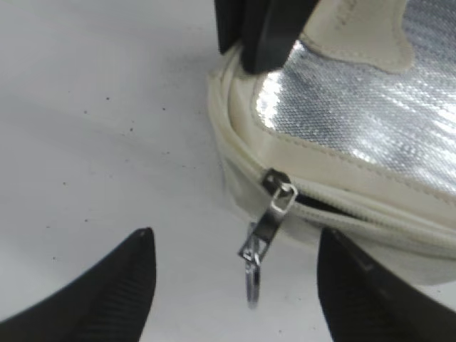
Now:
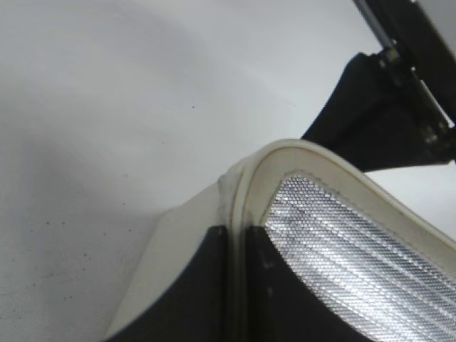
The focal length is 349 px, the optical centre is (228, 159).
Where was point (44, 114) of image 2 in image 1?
out of view
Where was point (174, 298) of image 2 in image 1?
on the gripper
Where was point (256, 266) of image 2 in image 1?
on the gripper
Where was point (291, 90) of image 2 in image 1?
out of view
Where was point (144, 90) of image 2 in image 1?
out of view
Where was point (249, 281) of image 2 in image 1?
on the gripper
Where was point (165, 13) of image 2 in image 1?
out of view
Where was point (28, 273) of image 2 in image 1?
[182, 58]
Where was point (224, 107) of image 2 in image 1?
out of view
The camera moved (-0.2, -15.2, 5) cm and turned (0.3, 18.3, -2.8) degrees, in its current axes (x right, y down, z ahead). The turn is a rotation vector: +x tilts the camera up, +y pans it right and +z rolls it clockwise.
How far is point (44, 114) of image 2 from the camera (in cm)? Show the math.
In image 1: out of view, so can't triangulate
Depth ≈ 23.8 cm
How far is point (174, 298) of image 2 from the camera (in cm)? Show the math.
In image 1: it moves with the camera, so can't triangulate
Depth ≈ 7.6 cm
